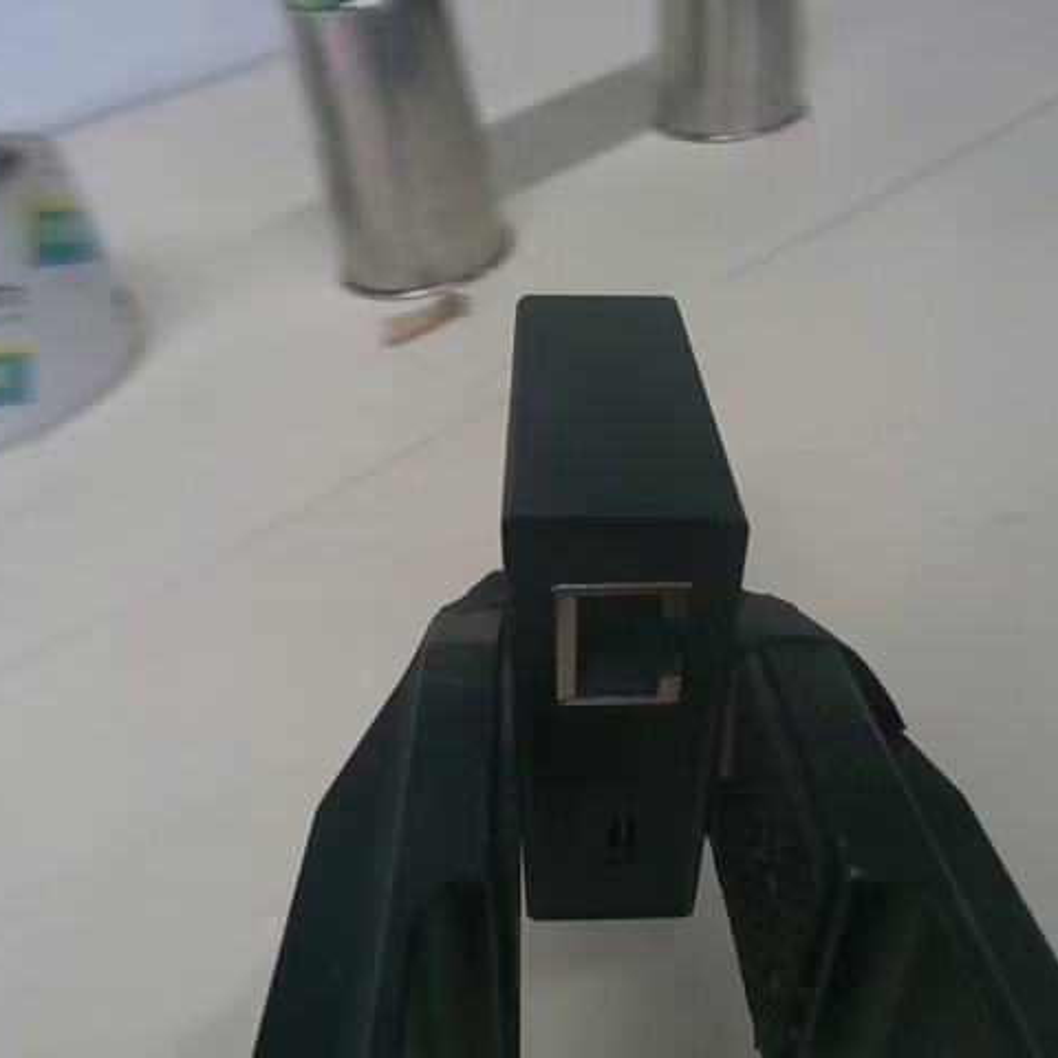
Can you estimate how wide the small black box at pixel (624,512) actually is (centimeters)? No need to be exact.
2 cm, roughly.
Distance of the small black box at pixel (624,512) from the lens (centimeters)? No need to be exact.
It's about 7 cm away.
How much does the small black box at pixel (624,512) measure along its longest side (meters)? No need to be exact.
0.07 m end to end.
